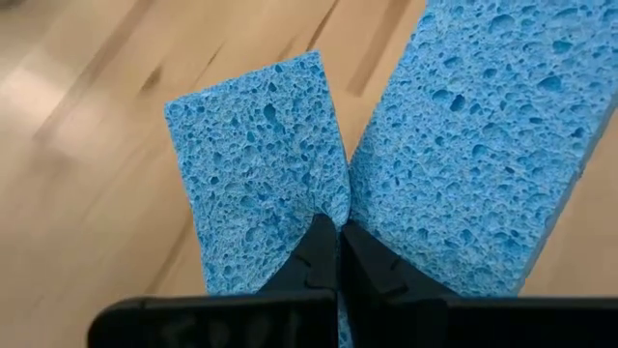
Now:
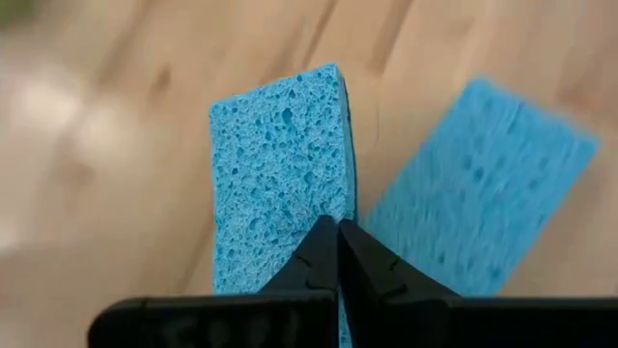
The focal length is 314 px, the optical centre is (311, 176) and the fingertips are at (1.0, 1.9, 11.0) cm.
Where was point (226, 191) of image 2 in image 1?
[207, 204]
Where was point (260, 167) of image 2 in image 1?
[246, 173]
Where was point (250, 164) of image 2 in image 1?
[233, 171]
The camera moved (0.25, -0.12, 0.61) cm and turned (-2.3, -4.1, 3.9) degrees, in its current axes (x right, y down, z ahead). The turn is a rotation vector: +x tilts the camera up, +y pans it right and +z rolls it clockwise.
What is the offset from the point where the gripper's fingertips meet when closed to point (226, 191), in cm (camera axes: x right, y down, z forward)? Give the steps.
Same point in image 1: (207, 204)
Lens distortion: small
Without the rotation = (207, 204) rotated by (2.3, 4.1, -3.9) degrees = (233, 197)
Disparity in x = 233 - 226 = 7 px, too small to triangulate
Estimated depth ≈ 12.9 cm
Right of the camera = (x - centre x) × depth / focal length = (226 - 311) × 12.9 / 314 = -3.5 cm
Down from the camera = (y - centre y) × depth / focal length = (191 - 176) × 12.9 / 314 = 0.6 cm
Offset = (right, down, depth) - fingertips = (-3.5, 0.6, 12.9) - (1.0, 1.9, 11.0) = (-4.5, -1.3, 1.9) cm
Would the fingertips close on that exact spot? no
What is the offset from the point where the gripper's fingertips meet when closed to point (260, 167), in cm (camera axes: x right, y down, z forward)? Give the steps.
Same point in image 1: (246, 173)
Lens distortion: small
Without the rotation = (246, 173) rotated by (2.3, 4.1, -3.9) degrees = (269, 164)
Disparity in x = 269 - 260 = 9 px, too small to triangulate
Estimated depth ≈ 12.5 cm
Right of the camera = (x - centre x) × depth / focal length = (260 - 311) × 12.5 / 314 = -2.0 cm
Down from the camera = (y - centre y) × depth / focal length = (167 - 176) × 12.5 / 314 = -0.4 cm
Offset = (right, down, depth) - fingertips = (-2.0, -0.4, 12.5) - (1.0, 1.9, 11.0) = (-3.0, -2.3, 1.5) cm
Would the fingertips close on that exact spot? no
